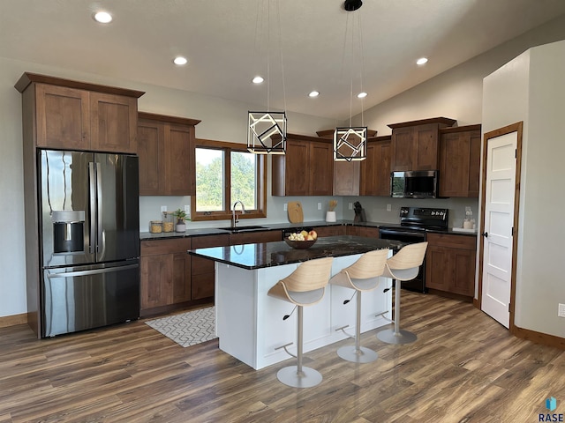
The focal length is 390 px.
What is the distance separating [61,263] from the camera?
12.5 ft

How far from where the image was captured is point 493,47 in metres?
5.39

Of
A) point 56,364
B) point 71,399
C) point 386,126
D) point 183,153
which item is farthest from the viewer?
point 386,126

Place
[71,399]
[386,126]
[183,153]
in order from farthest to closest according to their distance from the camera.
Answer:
1. [386,126]
2. [183,153]
3. [71,399]

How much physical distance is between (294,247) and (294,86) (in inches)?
117

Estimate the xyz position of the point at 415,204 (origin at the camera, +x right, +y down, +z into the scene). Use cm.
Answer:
(220, -12, 639)

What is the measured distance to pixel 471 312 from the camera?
15.7 ft

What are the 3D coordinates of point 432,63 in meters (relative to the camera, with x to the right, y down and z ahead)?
(2.19, -2.17, 5.66)

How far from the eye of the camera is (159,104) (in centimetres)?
506

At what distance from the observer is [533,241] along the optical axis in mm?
3875

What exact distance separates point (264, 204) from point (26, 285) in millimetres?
3407

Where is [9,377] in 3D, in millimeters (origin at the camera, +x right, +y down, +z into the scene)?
(-2125, 1294, 3004)

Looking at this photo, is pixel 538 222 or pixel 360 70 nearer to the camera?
pixel 538 222

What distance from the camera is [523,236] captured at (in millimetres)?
3943

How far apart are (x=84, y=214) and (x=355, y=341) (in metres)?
2.95

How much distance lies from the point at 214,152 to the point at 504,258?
403cm

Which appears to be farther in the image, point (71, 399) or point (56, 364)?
point (56, 364)

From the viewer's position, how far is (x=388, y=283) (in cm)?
430

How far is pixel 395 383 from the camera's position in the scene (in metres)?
2.95

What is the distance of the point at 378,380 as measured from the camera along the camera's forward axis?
119 inches

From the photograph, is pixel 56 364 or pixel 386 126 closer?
pixel 56 364

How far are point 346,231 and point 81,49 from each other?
459 cm

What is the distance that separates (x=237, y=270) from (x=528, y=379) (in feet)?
8.17
